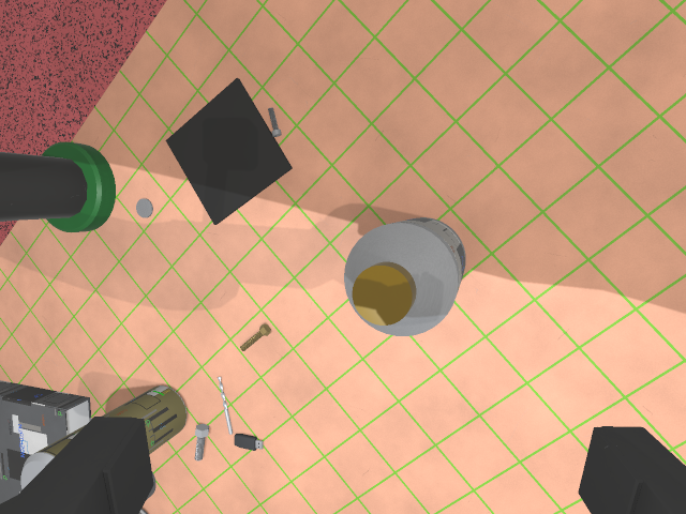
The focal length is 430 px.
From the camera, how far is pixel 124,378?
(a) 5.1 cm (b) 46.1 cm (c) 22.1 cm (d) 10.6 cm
b
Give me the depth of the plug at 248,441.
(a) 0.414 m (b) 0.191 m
a
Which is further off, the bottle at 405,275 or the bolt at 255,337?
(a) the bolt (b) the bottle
a
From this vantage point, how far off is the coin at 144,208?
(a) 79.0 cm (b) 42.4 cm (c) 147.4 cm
b
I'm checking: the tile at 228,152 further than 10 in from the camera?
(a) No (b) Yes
b
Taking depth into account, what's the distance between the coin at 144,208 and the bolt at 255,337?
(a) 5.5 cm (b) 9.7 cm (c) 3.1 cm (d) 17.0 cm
d
